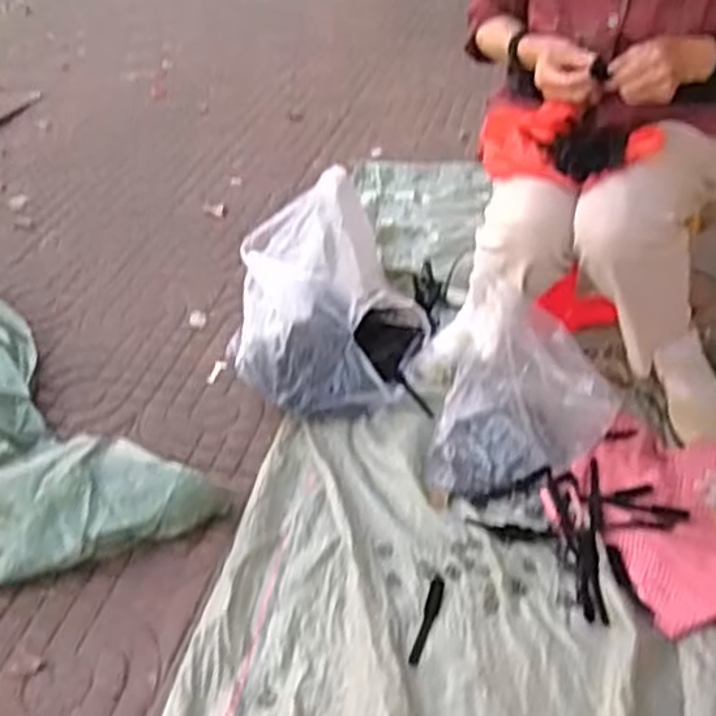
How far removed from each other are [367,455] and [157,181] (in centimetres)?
123.7

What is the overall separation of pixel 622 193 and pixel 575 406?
1.030 feet

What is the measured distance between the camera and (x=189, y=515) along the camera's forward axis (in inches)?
48.52

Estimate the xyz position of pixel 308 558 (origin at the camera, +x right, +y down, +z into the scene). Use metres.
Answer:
(-0.068, 0.271, 1.196)

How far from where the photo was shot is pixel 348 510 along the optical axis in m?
1.259

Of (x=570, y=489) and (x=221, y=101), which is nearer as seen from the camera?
(x=570, y=489)

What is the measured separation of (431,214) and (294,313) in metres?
0.688

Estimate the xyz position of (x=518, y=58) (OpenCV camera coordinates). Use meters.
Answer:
(0.239, -0.447, 1.283)

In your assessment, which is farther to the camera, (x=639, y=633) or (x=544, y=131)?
(x=544, y=131)

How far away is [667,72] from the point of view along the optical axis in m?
1.139

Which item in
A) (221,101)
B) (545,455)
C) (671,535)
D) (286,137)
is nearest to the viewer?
(671,535)

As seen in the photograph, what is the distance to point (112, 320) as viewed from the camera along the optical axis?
1.731 metres

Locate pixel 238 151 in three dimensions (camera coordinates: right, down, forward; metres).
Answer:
(-0.332, -0.569, 2.369)

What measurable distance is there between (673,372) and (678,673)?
1.672 ft

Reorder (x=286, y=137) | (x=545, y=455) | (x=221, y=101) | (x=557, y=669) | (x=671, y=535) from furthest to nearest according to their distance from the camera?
(x=221, y=101), (x=286, y=137), (x=545, y=455), (x=671, y=535), (x=557, y=669)

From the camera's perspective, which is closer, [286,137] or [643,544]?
[643,544]

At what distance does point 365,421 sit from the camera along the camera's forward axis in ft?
4.610

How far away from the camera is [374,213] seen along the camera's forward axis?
6.600 feet

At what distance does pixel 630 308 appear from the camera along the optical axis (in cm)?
117.9

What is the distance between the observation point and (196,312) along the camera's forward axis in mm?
1733

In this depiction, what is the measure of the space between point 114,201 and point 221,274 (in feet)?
1.698

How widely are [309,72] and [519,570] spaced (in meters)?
2.098

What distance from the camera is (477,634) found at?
3.592 feet
